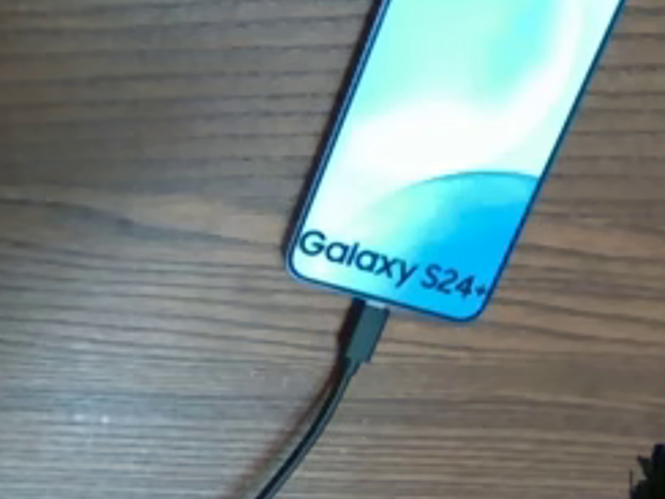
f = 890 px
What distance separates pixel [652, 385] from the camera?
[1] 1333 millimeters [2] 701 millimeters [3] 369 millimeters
[3] 369 millimeters
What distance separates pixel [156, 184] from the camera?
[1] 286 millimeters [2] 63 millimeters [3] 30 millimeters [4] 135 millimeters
[1] 286 millimeters
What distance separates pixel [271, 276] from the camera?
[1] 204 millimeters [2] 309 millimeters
[2] 309 millimeters
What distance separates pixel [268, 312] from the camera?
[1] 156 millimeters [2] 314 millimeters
[2] 314 millimeters
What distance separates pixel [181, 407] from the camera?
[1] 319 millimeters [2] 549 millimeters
[1] 319 millimeters
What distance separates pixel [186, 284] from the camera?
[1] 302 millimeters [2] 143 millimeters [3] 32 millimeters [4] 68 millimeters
[1] 302 millimeters
